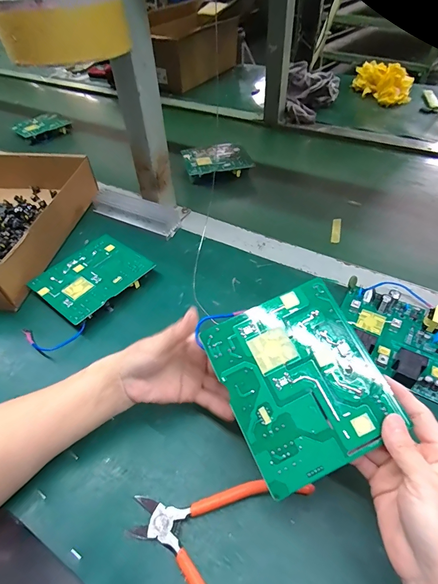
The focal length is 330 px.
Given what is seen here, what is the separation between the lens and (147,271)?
17.79 inches

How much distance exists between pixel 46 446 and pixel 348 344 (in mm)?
266

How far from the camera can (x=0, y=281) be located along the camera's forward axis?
403mm

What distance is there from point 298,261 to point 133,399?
29.4cm

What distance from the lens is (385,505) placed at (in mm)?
233

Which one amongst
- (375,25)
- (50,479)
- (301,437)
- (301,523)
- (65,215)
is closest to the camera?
(301,437)

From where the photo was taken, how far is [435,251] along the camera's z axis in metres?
0.509

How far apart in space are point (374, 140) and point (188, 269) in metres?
0.545

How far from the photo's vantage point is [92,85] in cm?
124.0

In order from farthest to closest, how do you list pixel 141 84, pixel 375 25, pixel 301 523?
1. pixel 375 25
2. pixel 141 84
3. pixel 301 523

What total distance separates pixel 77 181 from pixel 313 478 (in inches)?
20.74

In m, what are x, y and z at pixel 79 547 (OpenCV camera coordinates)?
(-0.111, 0.204, 0.266)

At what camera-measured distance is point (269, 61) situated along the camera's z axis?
721mm

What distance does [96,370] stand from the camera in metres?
0.300

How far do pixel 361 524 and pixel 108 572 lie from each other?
0.658 ft

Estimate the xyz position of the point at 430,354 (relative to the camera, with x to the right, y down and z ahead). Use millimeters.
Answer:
(229, 68, 362)

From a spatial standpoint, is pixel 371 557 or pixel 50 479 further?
pixel 50 479

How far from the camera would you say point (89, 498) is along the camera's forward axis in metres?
0.290

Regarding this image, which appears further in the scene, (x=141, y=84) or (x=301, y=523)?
(x=141, y=84)

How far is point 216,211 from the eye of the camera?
0.620m

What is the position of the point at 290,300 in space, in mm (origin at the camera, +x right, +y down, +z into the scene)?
(60, 7, 281)

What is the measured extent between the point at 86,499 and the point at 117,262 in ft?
0.914

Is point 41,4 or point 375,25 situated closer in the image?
point 41,4
